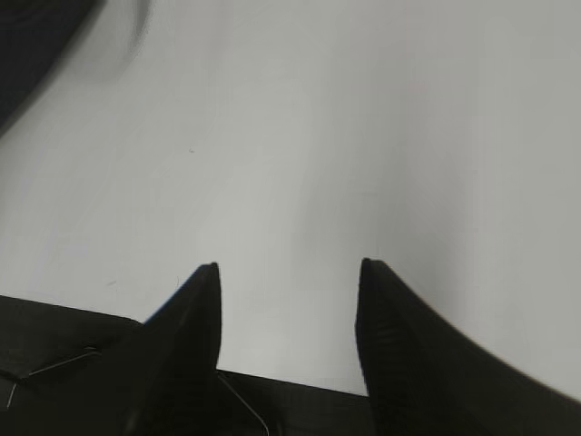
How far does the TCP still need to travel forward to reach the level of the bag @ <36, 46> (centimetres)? 29.7 centimetres
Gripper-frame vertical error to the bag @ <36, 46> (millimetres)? Up 36 millimetres
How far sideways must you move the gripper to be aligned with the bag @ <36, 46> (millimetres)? Left 202 millimetres
